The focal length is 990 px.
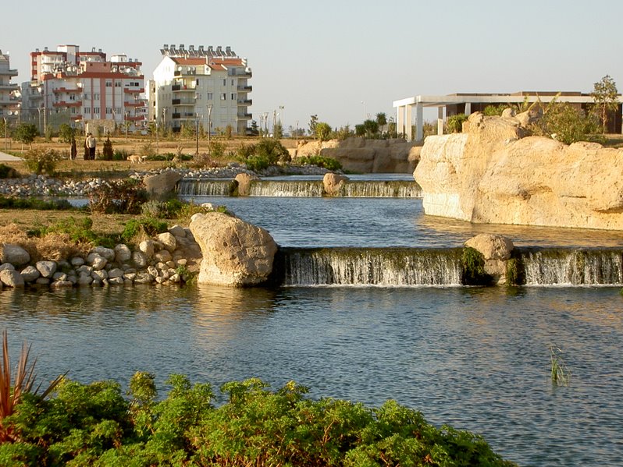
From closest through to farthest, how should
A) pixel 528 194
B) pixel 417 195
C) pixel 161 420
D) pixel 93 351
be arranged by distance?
1. pixel 161 420
2. pixel 93 351
3. pixel 528 194
4. pixel 417 195

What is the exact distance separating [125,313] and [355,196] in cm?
2865

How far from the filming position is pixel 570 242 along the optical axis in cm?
2524

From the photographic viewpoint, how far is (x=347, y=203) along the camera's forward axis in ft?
137

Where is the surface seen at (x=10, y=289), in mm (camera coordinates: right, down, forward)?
(-6192, 1157, 20174)

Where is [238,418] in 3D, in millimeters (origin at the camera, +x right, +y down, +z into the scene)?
(-608, 1541, 8208)

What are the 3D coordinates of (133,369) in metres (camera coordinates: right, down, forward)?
(-2.45, 1.88, 13.50)

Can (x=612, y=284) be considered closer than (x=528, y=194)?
Yes

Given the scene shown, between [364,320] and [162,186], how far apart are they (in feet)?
70.5

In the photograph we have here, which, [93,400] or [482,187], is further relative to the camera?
[482,187]

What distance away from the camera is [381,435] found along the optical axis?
8058 mm

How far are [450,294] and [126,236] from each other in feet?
24.4

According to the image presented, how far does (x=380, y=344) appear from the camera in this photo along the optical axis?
1557 centimetres

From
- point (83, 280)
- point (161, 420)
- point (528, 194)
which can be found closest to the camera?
point (161, 420)

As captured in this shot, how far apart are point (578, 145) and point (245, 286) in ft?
41.3

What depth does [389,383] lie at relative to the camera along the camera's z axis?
42.7ft

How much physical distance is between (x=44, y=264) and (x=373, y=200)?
24912 millimetres

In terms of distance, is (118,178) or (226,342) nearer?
(226,342)

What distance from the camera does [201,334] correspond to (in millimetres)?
16095

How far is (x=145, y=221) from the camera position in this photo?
2272cm

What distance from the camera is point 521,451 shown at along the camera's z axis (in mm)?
10198

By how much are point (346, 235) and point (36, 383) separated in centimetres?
1587

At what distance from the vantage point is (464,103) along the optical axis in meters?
77.1
